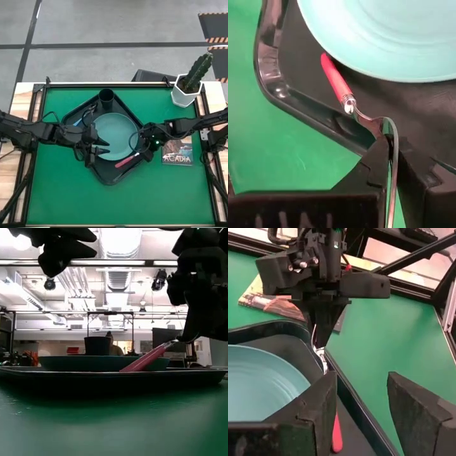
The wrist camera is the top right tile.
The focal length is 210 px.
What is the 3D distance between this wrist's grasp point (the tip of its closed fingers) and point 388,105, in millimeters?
88

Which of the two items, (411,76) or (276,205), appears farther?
(411,76)

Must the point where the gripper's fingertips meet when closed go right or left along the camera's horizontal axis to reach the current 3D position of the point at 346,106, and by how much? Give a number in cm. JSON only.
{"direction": "left", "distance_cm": 2.4}

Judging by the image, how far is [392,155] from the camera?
0.091 m

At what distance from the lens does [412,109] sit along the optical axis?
0.570 feet

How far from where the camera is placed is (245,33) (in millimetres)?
343

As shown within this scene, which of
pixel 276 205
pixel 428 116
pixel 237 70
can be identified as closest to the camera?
pixel 276 205

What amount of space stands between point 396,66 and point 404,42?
31mm

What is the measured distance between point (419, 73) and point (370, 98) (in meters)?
0.073

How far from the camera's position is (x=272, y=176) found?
0.299 m

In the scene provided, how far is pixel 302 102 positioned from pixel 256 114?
0.107 meters

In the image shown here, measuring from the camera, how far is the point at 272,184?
298 millimetres

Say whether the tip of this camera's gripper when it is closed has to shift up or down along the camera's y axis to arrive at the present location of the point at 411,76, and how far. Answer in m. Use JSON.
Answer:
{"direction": "up", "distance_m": 0.043}

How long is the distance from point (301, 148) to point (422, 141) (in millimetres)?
150

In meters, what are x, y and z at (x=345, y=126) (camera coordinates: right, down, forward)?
(0.004, 0.012, 0.207)

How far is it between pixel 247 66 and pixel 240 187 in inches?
7.33

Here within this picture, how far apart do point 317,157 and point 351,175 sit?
0.184m

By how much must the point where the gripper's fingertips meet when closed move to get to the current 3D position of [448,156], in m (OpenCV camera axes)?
(0.058, 0.016, 0.049)

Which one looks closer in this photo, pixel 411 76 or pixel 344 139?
pixel 411 76

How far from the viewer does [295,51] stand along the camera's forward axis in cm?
26.7

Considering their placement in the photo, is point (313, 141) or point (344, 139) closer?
point (344, 139)

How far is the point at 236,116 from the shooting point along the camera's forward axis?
1.166 feet

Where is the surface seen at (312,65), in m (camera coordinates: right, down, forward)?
(-0.033, -0.057, 0.249)

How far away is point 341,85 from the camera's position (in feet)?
0.566

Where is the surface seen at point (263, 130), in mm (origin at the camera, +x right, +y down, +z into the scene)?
(-108, 23, 311)

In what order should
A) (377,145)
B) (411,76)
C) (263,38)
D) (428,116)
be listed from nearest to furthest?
(377,145)
(411,76)
(428,116)
(263,38)

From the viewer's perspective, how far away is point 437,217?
0.048 meters
